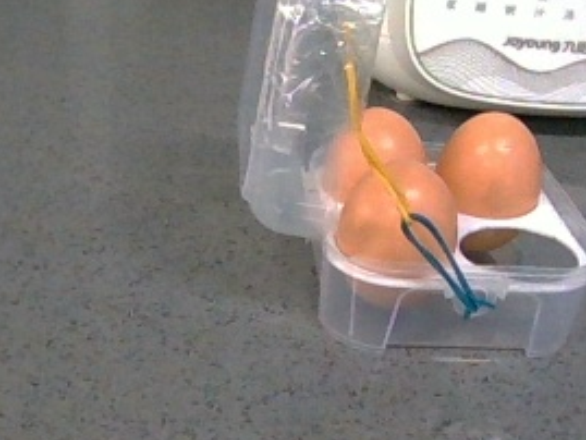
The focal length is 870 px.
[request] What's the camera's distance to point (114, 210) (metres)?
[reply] It's roughly 0.394 m from the lens.
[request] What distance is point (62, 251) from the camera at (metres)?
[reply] About 0.360 m from the camera.
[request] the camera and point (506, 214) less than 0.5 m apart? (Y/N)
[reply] Y
